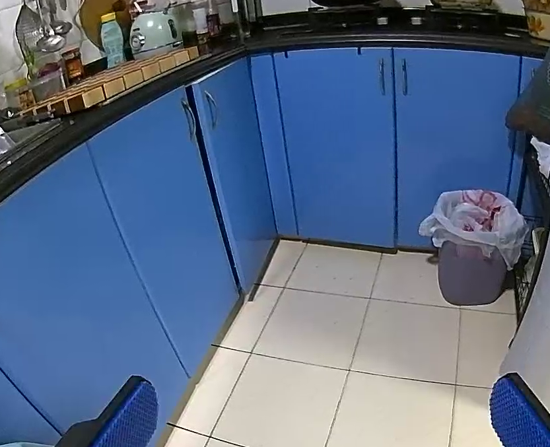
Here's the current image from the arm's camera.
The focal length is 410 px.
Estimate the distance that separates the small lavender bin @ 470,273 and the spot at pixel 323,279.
50.9 cm
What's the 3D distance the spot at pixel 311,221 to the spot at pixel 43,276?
105.0 cm
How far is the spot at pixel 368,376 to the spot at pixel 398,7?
137.2 cm
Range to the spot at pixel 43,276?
61.6 cm
